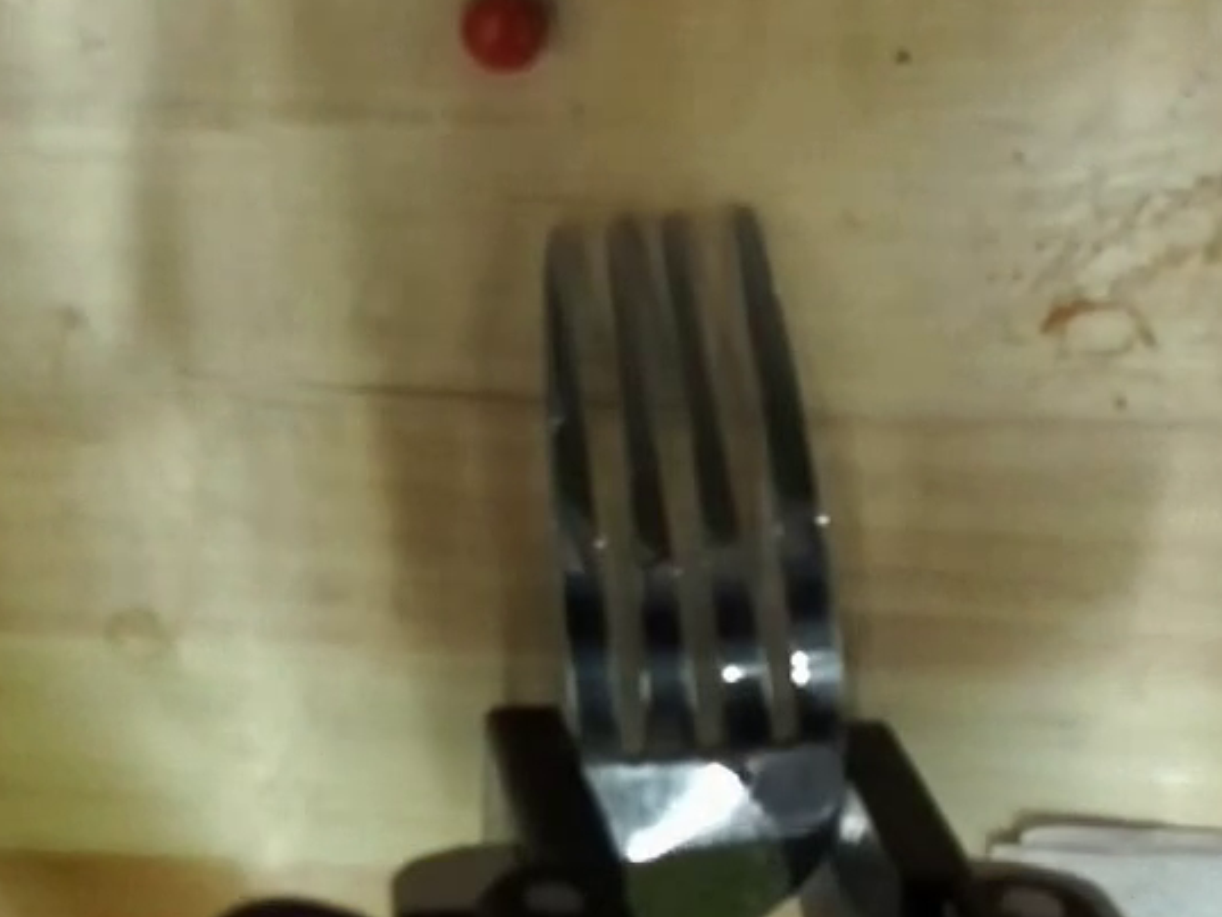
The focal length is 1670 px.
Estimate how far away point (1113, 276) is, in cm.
15.8
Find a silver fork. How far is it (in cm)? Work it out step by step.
Location: (702, 624)
Edges: (565, 643), (833, 617)
Size in the image = sqrt((833 - 565)^2 + (643 - 617)^2) = 269 px
Real size: about 2.6 cm
Depth = focal length * real size / size in the image = 1670 * 2.6 / 269 = 16.1 cm
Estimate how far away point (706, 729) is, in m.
0.161
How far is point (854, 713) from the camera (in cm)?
17.6
